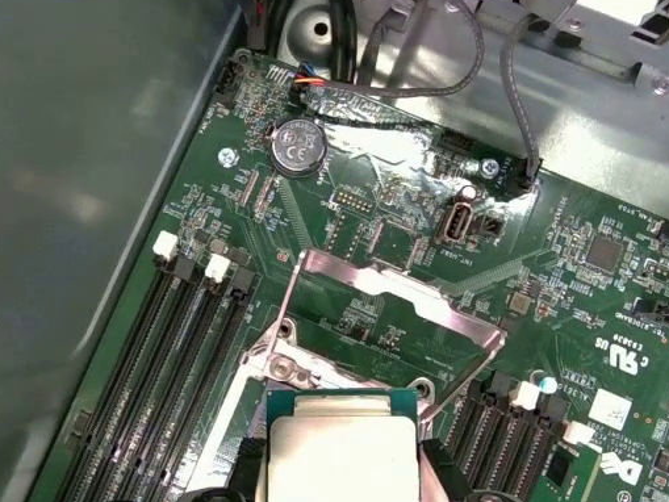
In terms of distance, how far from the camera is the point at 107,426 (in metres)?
0.190

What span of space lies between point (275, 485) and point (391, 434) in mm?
35

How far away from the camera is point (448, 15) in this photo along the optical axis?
22.1cm

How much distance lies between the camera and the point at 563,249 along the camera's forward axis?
0.661ft

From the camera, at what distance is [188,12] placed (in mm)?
160

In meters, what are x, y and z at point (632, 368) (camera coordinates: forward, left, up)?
(0.199, -0.111, -0.044)

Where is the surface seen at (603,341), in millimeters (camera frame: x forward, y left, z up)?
(199, -100, -34)

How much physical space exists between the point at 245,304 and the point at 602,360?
0.442ft

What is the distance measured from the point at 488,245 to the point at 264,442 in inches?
4.33

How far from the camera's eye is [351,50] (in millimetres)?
216

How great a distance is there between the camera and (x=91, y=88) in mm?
126

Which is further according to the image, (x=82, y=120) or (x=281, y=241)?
(x=281, y=241)

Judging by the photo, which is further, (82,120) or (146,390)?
(146,390)

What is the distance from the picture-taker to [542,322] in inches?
7.85

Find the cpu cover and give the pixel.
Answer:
(393, 287)

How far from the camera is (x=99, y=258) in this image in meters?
0.172

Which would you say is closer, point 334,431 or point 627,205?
point 334,431
